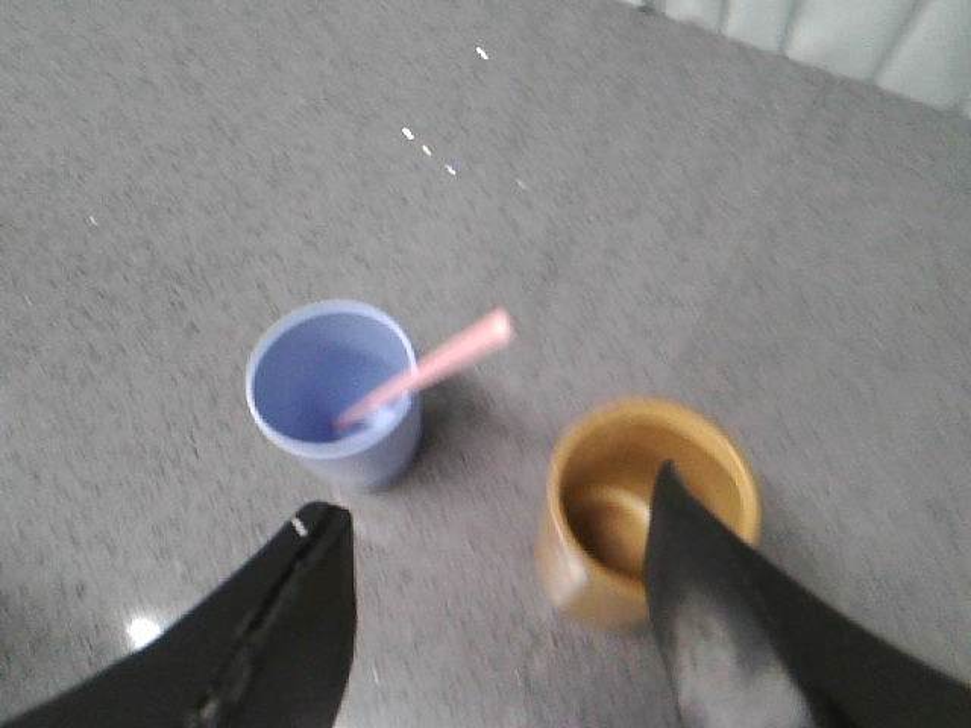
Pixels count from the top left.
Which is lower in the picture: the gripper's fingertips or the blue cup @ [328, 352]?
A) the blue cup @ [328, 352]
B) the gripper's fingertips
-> B) the gripper's fingertips
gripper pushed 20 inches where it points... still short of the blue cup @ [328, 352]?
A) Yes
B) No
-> B) No
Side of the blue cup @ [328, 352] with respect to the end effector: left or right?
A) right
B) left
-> B) left
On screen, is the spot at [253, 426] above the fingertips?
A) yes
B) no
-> A) yes
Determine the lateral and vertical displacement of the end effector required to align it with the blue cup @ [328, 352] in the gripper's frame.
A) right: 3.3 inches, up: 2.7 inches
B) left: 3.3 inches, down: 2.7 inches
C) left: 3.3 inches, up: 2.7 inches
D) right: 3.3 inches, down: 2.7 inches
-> B) left: 3.3 inches, down: 2.7 inches
